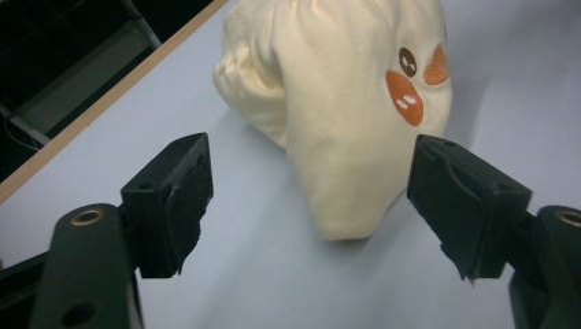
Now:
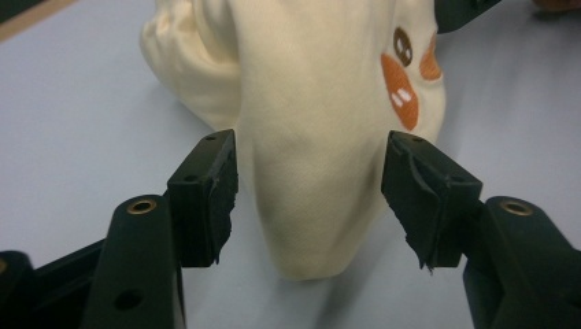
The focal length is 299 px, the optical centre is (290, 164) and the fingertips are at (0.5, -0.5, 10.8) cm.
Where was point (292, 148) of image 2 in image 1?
[323, 145]
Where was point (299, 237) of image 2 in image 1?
[332, 208]
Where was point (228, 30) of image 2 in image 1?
[275, 66]
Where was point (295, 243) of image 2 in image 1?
[330, 212]
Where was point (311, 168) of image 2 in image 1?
[337, 157]
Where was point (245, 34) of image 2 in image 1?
[286, 70]
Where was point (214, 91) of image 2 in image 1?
[268, 109]
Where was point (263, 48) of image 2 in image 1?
[298, 79]
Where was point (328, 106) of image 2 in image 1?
[346, 113]
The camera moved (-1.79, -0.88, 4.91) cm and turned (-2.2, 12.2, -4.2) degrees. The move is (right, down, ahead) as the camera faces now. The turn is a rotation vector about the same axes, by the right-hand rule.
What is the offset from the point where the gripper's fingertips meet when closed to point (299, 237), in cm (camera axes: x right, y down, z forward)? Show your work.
In image 1: (332, 208)
Lens distortion: small
With the camera's turn undone = (332, 208) rotated by (2.2, -12.2, 4.2) degrees = (265, 197)
Parallax in y = 197 - 237 = -40 px
Pixels from centre = 197 - 164 = 33 px
Depth = (focal length * move down - pixels from centre * move ahead) / parallax = (299 * (-0.88) - 33 * 4.91) / (-40) = (-263.12 - 162.03) / (-40) = -425.15 / (-40) = 10.6 cm
Right of the camera = (x - centre x) * depth / focal length = (299 - 290) * 10.6 / 299 = 0.3 cm
Down from the camera = (y - centre y) * depth / focal length = (237 - 164) * 10.6 / 299 = 2.6 cm
From the fingertips = (right, down, depth) - fingertips = (0.3, 2.6, 10.6) - (0.5, -0.5, 10.8) = (-0.2, 3.1, -0.2) cm
Between the fingers? no
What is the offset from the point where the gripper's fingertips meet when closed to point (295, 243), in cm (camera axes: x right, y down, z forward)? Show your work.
In image 1: (330, 212)
Lens distortion: small
With the camera's turn undone = (330, 212) rotated by (2.2, -12.2, 4.2) degrees = (263, 201)
Parallax in y = 201 - 243 = -42 px
Pixels from centre = 201 - 164 = 37 px
Depth = (focal length * move down - pixels from centre * move ahead) / parallax = (299 * (-0.88) - 37 * 4.91) / (-42) = (-263.12 - 181.67) / (-42) = -444.79 / (-42) = 10.6 cm
Right of the camera = (x - centre x) * depth / focal length = (295 - 290) * 10.6 / 299 = 0.2 cm
Down from the camera = (y - centre y) * depth / focal length = (243 - 164) * 10.6 / 299 = 2.8 cm
From the fingertips = (right, down, depth) - fingertips = (0.2, 2.8, 10.6) - (0.5, -0.5, 10.8) = (-0.3, 3.3, -0.2) cm
Between the fingers? no
